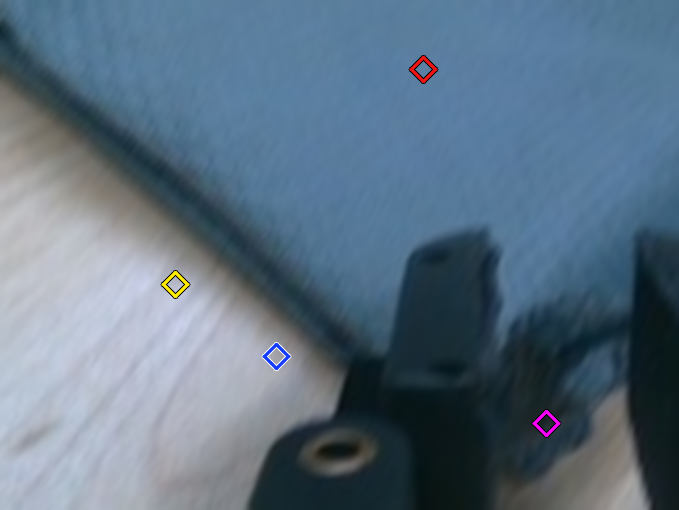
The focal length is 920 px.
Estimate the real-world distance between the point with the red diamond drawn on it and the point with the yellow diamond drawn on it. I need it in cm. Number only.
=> 5.8
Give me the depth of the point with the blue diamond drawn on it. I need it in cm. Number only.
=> 12.7
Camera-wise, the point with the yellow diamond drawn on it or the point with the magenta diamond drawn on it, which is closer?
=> point with the magenta diamond drawn on it
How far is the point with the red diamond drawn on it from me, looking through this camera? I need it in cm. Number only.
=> 15.7
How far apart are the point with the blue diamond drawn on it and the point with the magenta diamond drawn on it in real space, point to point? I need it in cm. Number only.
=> 3.9
